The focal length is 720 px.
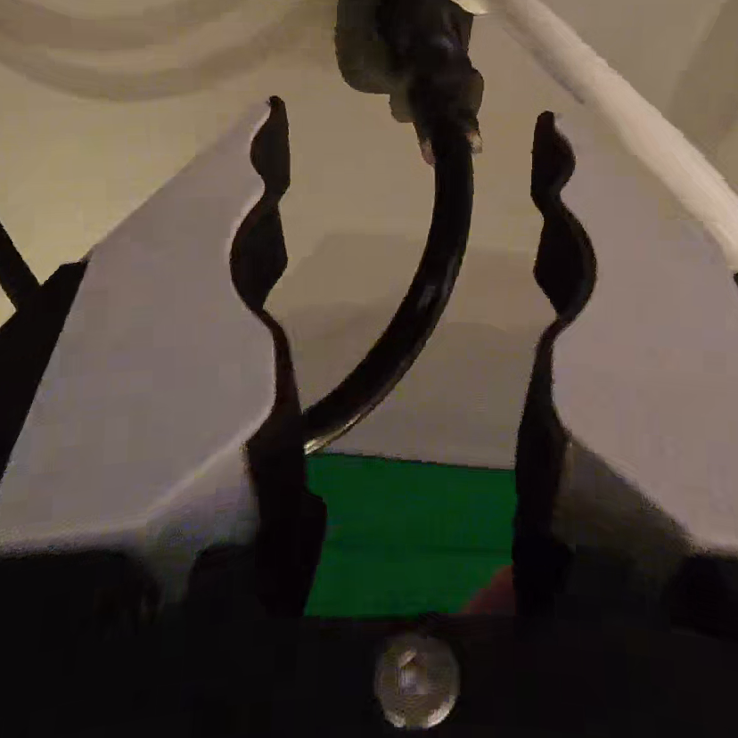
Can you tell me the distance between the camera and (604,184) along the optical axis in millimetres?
103

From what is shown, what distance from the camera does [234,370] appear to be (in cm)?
8.1

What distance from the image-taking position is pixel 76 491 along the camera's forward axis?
0.237ft

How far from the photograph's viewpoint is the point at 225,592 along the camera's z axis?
65 millimetres

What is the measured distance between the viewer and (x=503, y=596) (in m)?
0.22

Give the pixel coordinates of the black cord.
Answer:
(436, 264)

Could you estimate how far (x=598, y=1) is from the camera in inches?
8.27

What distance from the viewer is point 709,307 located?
85 mm

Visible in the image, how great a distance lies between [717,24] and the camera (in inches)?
8.60
